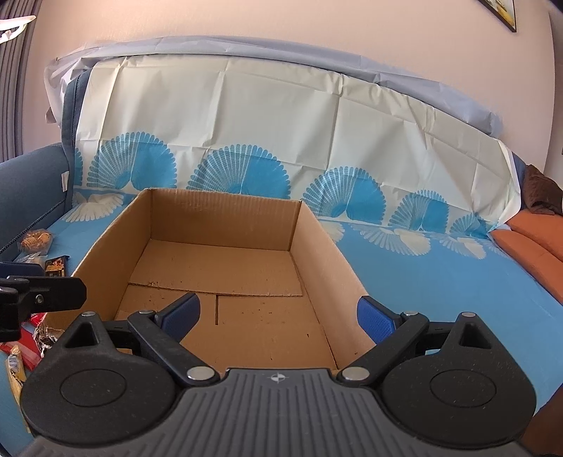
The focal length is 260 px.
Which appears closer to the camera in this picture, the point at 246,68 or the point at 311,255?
the point at 311,255

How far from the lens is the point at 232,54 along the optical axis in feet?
1.895

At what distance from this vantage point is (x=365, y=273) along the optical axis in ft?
1.719

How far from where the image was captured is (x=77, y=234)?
0.457 m

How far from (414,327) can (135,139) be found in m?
0.713

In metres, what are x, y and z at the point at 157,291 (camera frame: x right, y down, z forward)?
(-0.174, 0.079, 0.343)

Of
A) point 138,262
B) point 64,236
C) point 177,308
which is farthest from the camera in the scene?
point 64,236

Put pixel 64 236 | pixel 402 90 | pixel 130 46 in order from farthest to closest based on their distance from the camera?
pixel 402 90, pixel 130 46, pixel 64 236

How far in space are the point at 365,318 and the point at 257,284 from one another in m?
0.293

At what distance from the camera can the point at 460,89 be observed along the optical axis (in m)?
0.785

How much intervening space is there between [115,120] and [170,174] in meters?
0.225

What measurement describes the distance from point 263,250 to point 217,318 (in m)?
0.192

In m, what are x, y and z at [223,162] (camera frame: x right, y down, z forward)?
(-0.141, -0.187, 0.643)

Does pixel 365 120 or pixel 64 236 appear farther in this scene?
pixel 365 120

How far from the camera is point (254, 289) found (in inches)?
15.40

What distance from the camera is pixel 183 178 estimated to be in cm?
63.2

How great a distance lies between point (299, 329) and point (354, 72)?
0.718 meters

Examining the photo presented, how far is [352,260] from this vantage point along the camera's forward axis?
0.562 m

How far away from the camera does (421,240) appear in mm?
722

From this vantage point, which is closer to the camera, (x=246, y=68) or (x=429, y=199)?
(x=246, y=68)

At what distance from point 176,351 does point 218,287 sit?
326mm

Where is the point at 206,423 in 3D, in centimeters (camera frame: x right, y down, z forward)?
(-1.4, 3.6, 4.0)

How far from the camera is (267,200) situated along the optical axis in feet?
1.474
